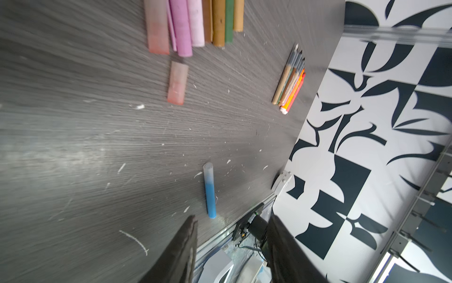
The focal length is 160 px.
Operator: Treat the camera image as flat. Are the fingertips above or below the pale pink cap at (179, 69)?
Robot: below
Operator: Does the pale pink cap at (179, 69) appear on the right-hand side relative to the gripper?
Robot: no
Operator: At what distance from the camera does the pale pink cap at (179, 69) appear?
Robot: 14.9 centimeters
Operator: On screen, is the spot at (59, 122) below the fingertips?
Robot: no
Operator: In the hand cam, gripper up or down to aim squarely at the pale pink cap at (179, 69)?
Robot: up
